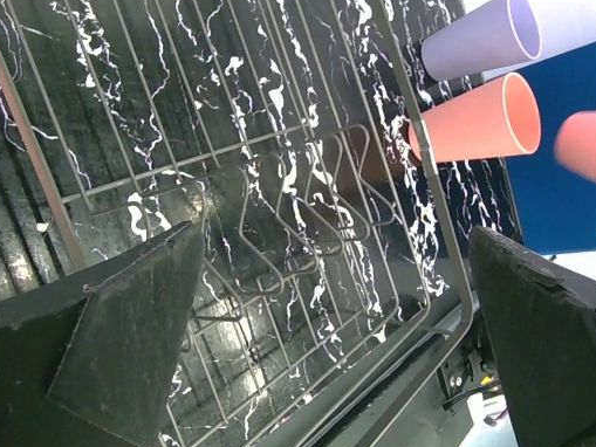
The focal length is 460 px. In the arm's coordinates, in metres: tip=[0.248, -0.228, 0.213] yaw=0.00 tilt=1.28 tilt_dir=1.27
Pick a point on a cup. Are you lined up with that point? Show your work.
Cup: at (491, 121)
Going straight down, the gripper lands at: (112, 268)
Offset right in the image ≈ 0.302 m
Offset up in the image ≈ 0.163 m
Image right, in the arm's axes = (cos(yaw), sin(yaw)) = (cos(0.00), sin(0.00)) = (1.000, 0.000)
Image up, in the arm's axes = (-sin(yaw), cos(yaw)) = (0.000, 1.000)
Move = offset right * image right + offset up * image up = 0.302 * (1.000, 0.000) + 0.163 * (0.000, 1.000) = (0.302, 0.163) m
Target = tip + move = (0.248, -0.228) + (0.302, 0.163) = (0.550, -0.065) m
Length of the move = sqrt(0.302^2 + 0.163^2) = 0.343 m
Lined up (within 0.02 m)? 0.343 >= 0.02, so no
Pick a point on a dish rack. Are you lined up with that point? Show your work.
Dish rack: at (283, 164)
Going straight down, the gripper lands at: (112, 268)
Offset right in the image ≈ 0.128 m
Offset up in the image ≈ 0.099 m
Image right, in the arm's axes = (cos(yaw), sin(yaw)) = (cos(0.00), sin(0.00)) = (1.000, 0.000)
Image up, in the arm's axes = (-sin(yaw), cos(yaw)) = (0.000, 1.000)
Move = offset right * image right + offset up * image up = 0.128 * (1.000, 0.000) + 0.099 * (0.000, 1.000) = (0.128, 0.099) m
Target = tip + move = (0.248, -0.228) + (0.128, 0.099) = (0.376, -0.129) m
Length of the move = sqrt(0.128^2 + 0.099^2) = 0.162 m
Lined up (within 0.02 m)? 0.162 >= 0.02, so no
